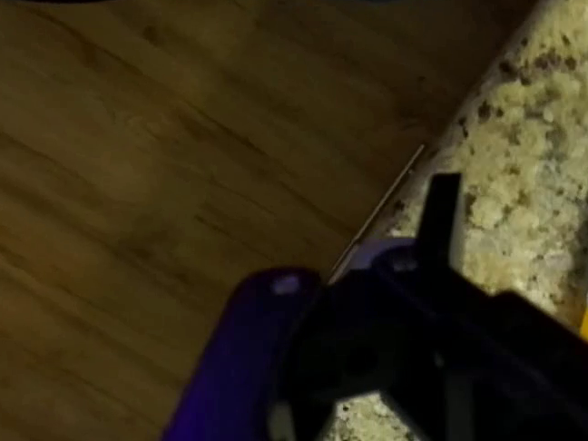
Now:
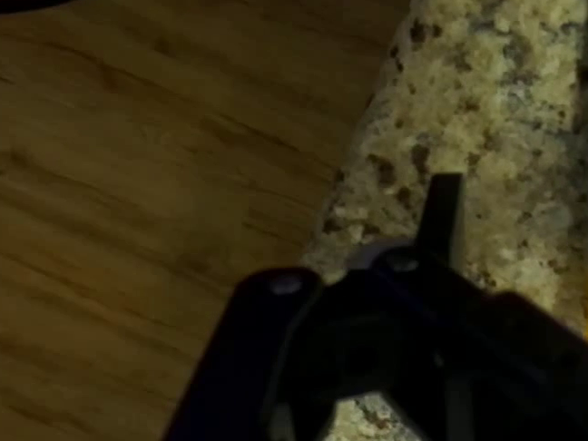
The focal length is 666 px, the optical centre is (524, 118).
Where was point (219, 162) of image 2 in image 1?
[184, 153]
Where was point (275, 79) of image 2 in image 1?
[256, 83]
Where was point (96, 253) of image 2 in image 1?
[38, 224]
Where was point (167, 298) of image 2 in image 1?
[103, 279]
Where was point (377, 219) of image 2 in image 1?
hidden
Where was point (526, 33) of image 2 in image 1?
[565, 125]
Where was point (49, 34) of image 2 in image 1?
[37, 2]
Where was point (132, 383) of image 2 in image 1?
[47, 361]
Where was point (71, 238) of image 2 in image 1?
[15, 205]
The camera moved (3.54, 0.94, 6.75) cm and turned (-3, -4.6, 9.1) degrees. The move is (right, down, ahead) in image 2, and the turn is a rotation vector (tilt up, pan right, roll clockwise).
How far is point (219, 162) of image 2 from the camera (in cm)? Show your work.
Match in image 1: (184, 153)
Lens distortion: small
With the camera's turn undone = (184, 153) rotated by (3, 4.6, -9.1) degrees = (256, 165)
Shift in x = 256 − 219 = 37 px
Pixels from centre = 256 − 524 = -268 px
Depth = (focal length × move right − pixels from centre × move ahead) / shift = (666 × 3.54 − (-268) × 6.75) / 37 = (2357.64 − (-1809)) / 37 = 4166.64 / 37 = 112.6 cm
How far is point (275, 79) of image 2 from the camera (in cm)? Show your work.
Match in image 1: (256, 83)
Lens distortion: small
With the camera's turn undone = (256, 83) rotated by (3, 4.6, -9.1) degrees = (311, 87)
Shift in x = 311 − 275 = 36 px
Pixels from centre = 311 − 524 = -213 px
Depth = (focal length × move right − pixels from centre × move ahead) / shift = (666 × 3.54 − (-213) × 6.75) / 36 = (2357.64 − (-1437.75)) / 36 = 3795.39 / 36 = 105.4 cm
